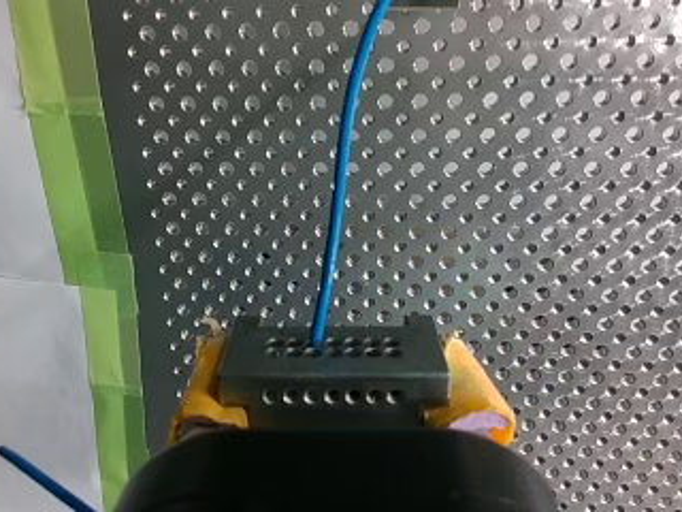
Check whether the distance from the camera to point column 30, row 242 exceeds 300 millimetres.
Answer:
yes
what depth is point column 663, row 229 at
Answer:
39.0 centimetres
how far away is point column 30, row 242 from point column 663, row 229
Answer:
40.9 centimetres
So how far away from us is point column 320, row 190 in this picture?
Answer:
40.3 centimetres
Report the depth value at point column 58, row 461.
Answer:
51.5 centimetres
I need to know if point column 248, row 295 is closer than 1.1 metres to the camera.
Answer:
yes
